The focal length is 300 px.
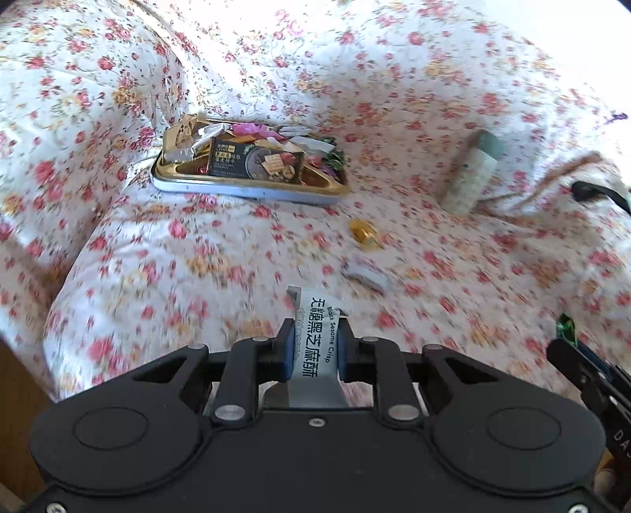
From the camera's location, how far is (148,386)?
6.2 centimetres

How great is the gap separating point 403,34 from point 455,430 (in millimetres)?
496

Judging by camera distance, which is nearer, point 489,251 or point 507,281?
point 507,281

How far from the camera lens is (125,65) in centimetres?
27.8

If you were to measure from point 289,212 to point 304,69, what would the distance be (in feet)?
0.804

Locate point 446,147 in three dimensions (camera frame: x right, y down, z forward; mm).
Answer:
(268, -230, 546)

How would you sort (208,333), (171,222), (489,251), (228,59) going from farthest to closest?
(489,251) → (228,59) → (171,222) → (208,333)

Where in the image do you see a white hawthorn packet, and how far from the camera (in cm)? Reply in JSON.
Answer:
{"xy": [367, 277], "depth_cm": 35.6}

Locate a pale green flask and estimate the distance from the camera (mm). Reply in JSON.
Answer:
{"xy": [471, 174], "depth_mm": 505}

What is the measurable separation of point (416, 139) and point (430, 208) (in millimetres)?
145

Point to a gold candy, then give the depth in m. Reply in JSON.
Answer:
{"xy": [365, 234], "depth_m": 0.404}

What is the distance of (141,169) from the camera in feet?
1.357

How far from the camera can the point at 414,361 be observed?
92mm

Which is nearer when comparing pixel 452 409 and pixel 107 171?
pixel 452 409

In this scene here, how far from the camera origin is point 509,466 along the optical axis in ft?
0.120

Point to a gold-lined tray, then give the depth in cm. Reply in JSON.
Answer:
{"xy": [252, 191], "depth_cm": 40.3}

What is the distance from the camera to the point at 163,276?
0.959 feet

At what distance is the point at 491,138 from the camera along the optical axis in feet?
1.534

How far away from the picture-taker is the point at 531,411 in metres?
0.050

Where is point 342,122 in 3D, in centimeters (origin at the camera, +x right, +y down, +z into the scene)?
(4.6, -25.6, 51.8)

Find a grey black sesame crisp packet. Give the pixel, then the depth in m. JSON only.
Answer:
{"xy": [318, 347], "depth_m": 0.122}

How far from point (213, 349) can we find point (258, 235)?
0.164m
